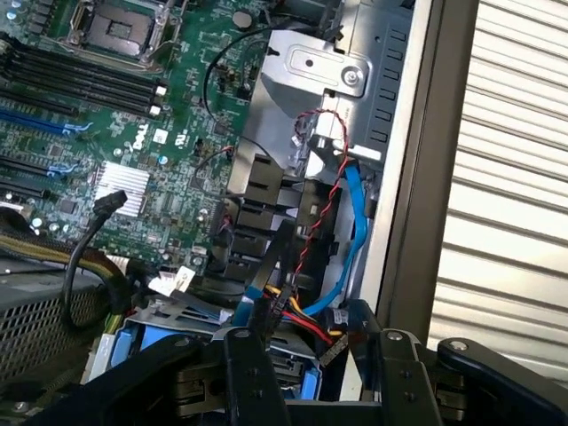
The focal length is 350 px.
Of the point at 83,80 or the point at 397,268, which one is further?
the point at 83,80

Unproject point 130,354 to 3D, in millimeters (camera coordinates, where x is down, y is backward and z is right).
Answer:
(75, -189, -83)

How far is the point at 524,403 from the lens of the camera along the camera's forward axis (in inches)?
3.13

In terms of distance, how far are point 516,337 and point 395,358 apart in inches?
15.54

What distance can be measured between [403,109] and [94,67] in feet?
0.985

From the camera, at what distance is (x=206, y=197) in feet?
1.123

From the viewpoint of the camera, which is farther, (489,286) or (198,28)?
(489,286)

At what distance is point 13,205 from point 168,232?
134 millimetres

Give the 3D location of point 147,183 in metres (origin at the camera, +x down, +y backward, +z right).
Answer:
(-0.032, -0.335, -0.131)

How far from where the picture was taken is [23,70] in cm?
32.9

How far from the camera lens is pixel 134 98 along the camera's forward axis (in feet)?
1.120

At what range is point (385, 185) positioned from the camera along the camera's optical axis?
208mm

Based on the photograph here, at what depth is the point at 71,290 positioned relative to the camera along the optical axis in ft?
0.785

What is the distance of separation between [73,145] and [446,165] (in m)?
0.325

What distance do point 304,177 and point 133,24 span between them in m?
0.249

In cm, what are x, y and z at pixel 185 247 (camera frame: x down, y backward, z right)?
(2.9, -33.4, -9.4)

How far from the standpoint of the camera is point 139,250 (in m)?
0.328

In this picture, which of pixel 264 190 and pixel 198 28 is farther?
pixel 198 28

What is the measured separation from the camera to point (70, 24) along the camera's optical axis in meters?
0.342

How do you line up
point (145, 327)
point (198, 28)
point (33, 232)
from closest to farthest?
1. point (145, 327)
2. point (33, 232)
3. point (198, 28)

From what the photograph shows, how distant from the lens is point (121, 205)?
0.276m

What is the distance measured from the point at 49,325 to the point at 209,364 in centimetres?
19.0

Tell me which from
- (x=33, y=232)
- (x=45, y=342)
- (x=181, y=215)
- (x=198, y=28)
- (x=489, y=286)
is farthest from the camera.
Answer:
(x=489, y=286)
